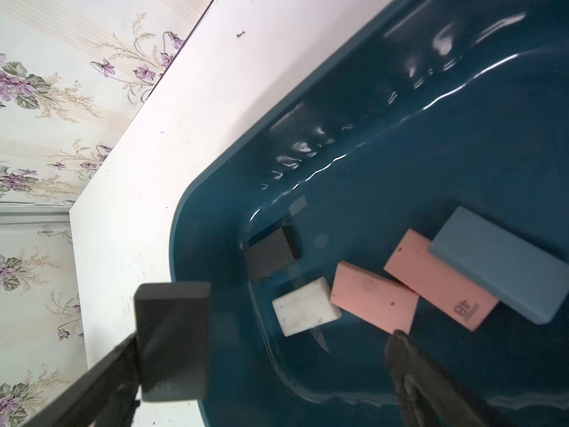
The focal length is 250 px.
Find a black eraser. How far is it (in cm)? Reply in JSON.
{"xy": [173, 306], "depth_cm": 7.9}
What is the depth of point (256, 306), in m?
0.193
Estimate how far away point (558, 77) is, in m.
0.101
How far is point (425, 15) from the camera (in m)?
0.086
